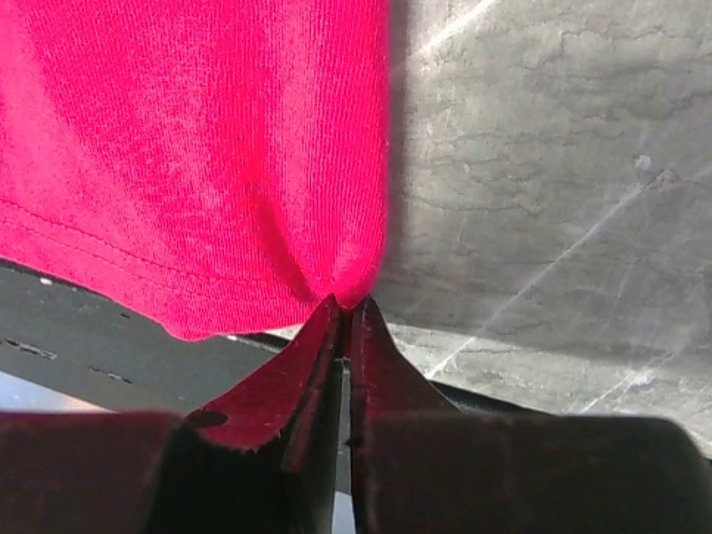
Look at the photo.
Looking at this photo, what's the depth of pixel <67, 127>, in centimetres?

12.1 centimetres.

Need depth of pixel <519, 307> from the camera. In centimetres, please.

12.9 centimetres.

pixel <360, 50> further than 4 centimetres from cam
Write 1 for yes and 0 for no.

1

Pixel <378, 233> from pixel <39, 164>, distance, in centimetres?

8.6 centimetres.

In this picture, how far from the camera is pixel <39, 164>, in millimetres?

140 millimetres.

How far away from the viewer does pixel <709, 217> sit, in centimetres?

9.2 centimetres.

